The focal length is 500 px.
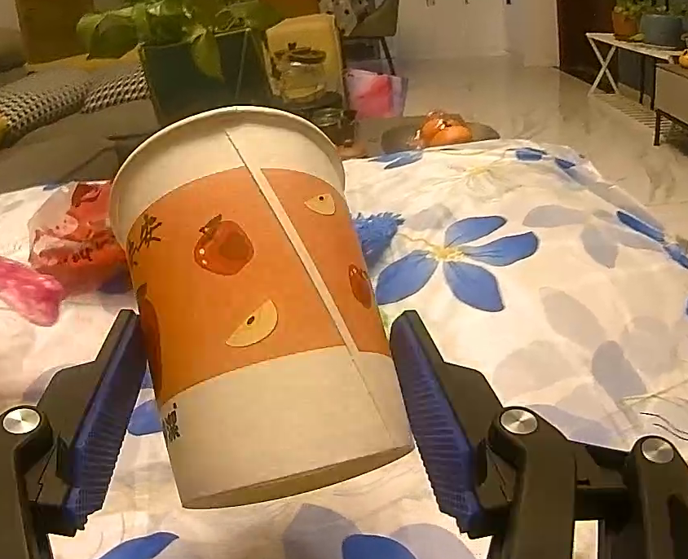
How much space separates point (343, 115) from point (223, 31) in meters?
0.54

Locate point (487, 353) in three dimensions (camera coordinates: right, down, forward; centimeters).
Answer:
(6.6, 3.5, 22.5)

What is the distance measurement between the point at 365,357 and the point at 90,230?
27.7 cm

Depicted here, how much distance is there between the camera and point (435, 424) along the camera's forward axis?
0.293 feet

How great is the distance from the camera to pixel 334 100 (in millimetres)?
1094

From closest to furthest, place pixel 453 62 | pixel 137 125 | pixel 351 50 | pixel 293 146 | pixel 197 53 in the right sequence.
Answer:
pixel 293 146 < pixel 197 53 < pixel 137 125 < pixel 351 50 < pixel 453 62

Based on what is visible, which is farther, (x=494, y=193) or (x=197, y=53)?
(x=197, y=53)

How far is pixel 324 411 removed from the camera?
89mm

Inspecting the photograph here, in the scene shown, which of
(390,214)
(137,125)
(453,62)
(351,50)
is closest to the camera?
(390,214)

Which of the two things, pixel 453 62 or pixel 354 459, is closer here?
pixel 354 459

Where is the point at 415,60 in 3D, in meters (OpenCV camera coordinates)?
(0.711, -1.997, 4.355)

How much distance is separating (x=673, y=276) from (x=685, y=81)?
6.568 ft

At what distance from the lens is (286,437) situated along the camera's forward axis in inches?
3.39

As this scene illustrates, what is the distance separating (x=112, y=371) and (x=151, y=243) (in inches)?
1.18

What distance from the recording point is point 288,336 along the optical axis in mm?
93

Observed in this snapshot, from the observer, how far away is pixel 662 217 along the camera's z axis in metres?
1.45

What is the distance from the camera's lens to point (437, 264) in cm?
29.1

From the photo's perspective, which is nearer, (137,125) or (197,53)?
(197,53)

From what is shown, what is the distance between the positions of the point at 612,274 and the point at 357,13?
11.648 feet

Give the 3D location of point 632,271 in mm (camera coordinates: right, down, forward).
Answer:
(171, 2, 264)

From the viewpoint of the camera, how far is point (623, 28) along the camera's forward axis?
2168 millimetres

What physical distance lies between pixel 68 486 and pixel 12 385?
23.5 cm

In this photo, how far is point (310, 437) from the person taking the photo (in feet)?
0.28
